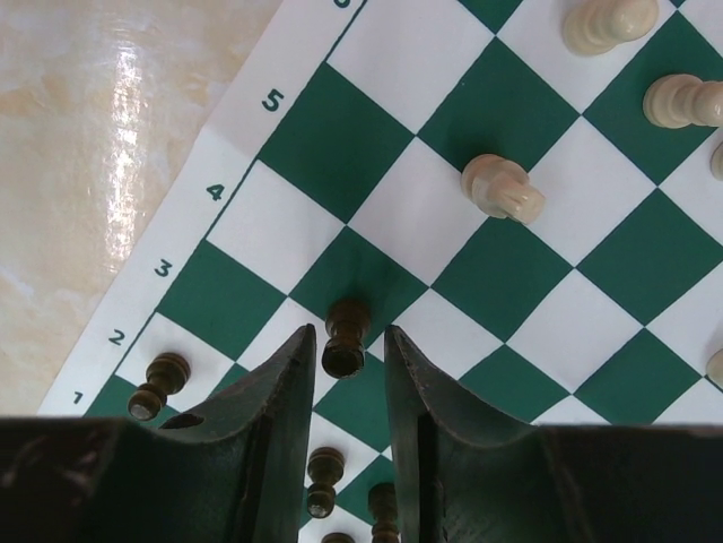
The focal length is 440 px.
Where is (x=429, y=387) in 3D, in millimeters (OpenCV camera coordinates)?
(14, 23, 93)

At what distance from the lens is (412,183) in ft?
0.488

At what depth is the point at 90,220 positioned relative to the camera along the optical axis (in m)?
0.159

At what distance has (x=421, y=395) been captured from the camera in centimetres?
8.8

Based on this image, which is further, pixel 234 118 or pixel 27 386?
pixel 27 386

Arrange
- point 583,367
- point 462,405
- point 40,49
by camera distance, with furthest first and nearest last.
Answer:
point 583,367
point 40,49
point 462,405

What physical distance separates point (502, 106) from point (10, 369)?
0.218m

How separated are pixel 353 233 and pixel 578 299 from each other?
8.6cm

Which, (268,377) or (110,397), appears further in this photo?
(110,397)

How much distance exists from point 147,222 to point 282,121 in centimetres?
6.2

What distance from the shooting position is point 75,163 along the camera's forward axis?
5.99 inches

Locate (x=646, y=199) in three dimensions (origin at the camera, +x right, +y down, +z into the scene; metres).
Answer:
(0.097, -0.026, 0.148)

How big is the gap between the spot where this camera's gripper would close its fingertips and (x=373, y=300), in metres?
0.020

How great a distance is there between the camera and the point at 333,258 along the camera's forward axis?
0.159 meters

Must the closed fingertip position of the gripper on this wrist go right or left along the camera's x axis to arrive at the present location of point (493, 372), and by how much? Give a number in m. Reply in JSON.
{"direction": "right", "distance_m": 0.055}

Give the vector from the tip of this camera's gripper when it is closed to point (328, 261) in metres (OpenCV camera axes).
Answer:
(-0.008, -0.025, 0.011)

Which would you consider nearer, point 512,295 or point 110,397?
point 512,295

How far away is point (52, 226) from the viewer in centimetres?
16.1

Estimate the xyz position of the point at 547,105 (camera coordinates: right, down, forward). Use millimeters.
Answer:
(59, -54, 139)

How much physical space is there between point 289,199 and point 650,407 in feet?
0.538

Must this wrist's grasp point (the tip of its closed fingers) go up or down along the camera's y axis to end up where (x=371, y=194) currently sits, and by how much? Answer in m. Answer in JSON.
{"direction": "up", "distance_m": 0.048}

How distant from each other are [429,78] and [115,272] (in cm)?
13.2

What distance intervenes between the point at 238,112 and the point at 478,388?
135mm

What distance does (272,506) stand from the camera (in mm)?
69

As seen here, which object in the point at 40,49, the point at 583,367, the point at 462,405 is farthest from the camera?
the point at 583,367

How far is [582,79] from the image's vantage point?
0.136 metres

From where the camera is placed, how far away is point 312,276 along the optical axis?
0.533ft
